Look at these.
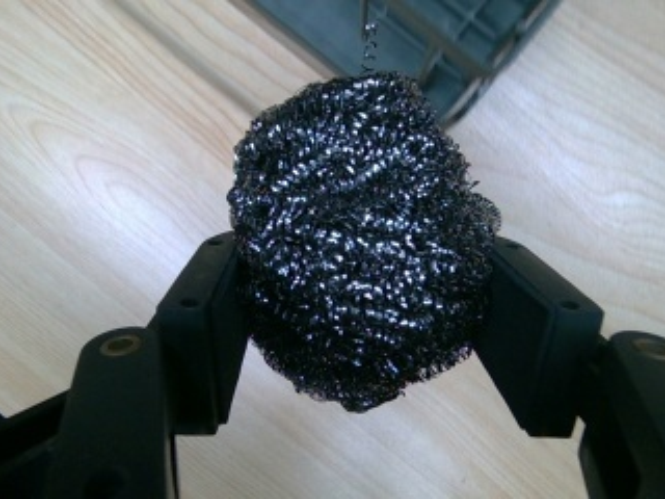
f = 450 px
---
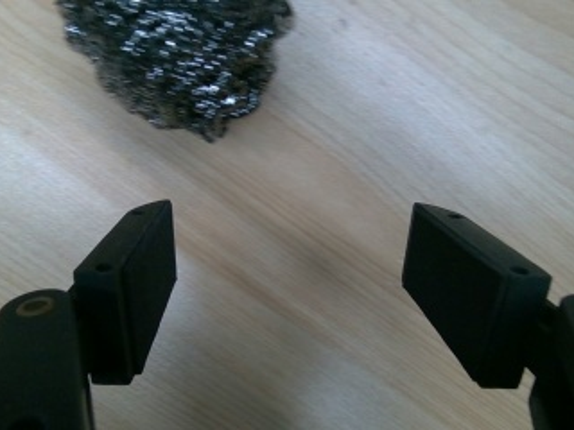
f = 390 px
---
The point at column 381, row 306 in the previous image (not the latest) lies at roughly 2.8 inches from the camera.
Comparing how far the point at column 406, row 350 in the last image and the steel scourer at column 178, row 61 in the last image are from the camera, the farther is the point at column 406, row 350 in the last image.
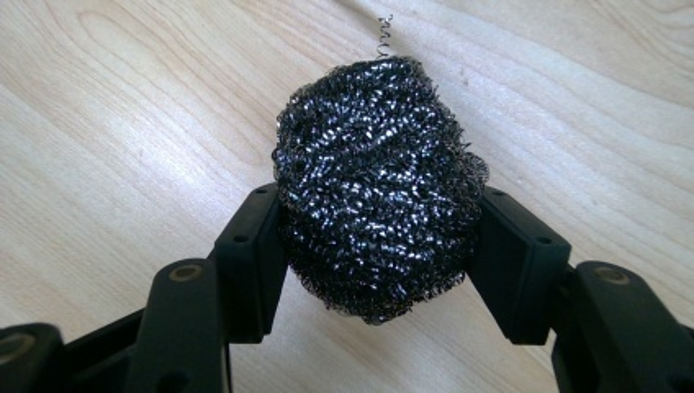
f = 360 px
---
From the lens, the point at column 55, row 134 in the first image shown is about 9.0 inches away.
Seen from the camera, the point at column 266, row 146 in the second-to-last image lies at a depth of 5.0 inches.
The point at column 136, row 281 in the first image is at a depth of 9.2 inches.
